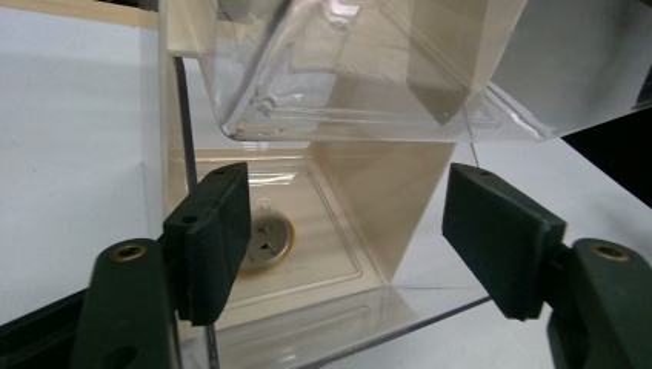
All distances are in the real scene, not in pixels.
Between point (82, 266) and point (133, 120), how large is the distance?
0.123 m

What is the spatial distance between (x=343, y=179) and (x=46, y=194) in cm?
18.5

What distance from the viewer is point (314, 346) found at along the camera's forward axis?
0.577ft

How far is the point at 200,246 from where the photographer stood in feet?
0.222

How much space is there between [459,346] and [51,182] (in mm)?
262

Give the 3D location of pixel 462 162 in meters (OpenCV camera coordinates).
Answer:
(0.150, -0.025, 0.367)

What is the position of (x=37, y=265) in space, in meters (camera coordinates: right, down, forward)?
(-0.139, 0.039, 0.160)

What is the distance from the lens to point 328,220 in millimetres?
238

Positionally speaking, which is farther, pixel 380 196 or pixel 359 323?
pixel 380 196

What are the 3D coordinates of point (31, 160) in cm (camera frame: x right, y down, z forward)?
(-17.6, -1.4, 19.7)

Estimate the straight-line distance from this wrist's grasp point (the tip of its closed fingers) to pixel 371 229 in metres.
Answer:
0.126

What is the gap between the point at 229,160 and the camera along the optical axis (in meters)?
0.247

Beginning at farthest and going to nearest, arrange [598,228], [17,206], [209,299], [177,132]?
[598,228] > [17,206] > [177,132] > [209,299]

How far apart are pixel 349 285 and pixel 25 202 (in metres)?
0.188

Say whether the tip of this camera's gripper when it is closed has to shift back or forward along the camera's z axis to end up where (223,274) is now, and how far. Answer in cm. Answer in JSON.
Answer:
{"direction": "back", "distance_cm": 3.4}

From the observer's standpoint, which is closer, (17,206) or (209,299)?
(209,299)

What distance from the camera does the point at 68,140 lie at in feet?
0.710

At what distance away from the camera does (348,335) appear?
186mm

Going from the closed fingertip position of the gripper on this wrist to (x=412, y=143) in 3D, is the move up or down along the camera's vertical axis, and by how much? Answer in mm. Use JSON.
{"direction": "up", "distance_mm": 26}

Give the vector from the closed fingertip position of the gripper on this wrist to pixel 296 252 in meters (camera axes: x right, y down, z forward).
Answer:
(-0.029, 0.041, 0.099)

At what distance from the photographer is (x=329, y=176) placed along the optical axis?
0.877 feet

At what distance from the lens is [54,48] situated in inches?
10.81

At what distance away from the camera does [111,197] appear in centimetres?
19.8

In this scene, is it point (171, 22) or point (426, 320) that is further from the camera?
point (426, 320)

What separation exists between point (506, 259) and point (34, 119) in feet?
0.922

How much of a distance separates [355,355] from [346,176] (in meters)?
0.123

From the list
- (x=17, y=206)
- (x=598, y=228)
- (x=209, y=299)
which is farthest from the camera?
(x=598, y=228)
